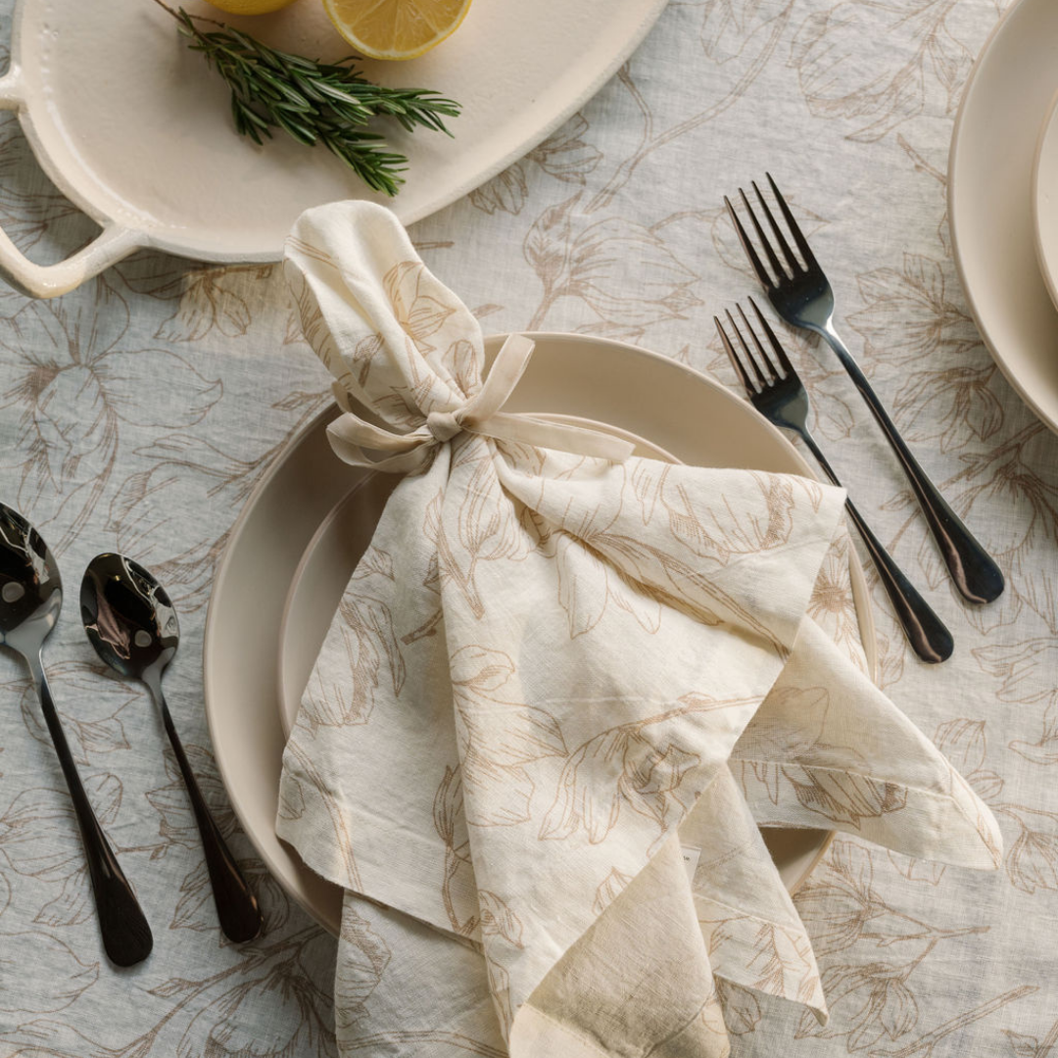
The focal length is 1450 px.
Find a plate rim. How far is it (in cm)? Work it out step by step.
Position in the image: (329, 410)
Endpoints: (202, 659), (810, 474)
Apparent size = sqrt((810 - 202)^2 + (659 - 474)^2) = 636 px
Real size: about 25.6 cm
Depth = focal length * real size / apparent size = 1450 * 25.6 / 636 = 58.4 cm
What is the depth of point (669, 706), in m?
0.53
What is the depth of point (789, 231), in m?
0.65
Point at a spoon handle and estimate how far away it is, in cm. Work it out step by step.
Position in the image: (98, 853)
Endpoints: (30, 656), (134, 963)
Apparent size = sqrt((134 - 30)^2 + (963 - 656)^2) = 324 px
Real size: about 13.9 cm
Depth = focal length * real size / apparent size = 1450 * 13.9 / 324 = 62.2 cm
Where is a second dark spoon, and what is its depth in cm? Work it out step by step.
Position in the image: (144, 657)
Endpoints: (106, 555), (249, 939)
Apparent size = sqrt((249 - 106)^2 + (939 - 555)^2) = 410 px
Real size: about 17.7 cm
Depth = focal length * real size / apparent size = 1450 * 17.7 / 410 = 62.6 cm
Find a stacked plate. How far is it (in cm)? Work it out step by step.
Position in the image: (343, 519)
Endpoints: (206, 695), (729, 393)
Apparent size = sqrt((729 - 206)^2 + (695 - 393)^2) = 604 px
Real size: about 24.8 cm
Depth = focal length * real size / apparent size = 1450 * 24.8 / 604 = 59.5 cm
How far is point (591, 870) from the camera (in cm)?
53.0
